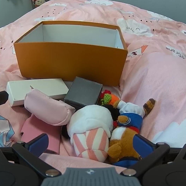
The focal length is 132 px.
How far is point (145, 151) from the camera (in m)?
0.100
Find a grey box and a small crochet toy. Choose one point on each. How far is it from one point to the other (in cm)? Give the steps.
Grey box: at (83, 92), depth ≈ 31.2 cm
Small crochet toy: at (109, 97), depth ≈ 30.6 cm
Gap across the image ≈ 6.3 cm
Depth gap = 31.2 − 30.6 = 0.6 cm
Distance = √(gap across the image² + depth gap²) = √(6.3² + 0.6²) = 6.3 cm
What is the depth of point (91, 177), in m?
0.054
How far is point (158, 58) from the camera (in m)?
0.292
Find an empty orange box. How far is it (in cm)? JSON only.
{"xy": [70, 62], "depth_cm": 32.7}
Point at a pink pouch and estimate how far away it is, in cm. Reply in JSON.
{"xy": [48, 108], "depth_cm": 21.4}
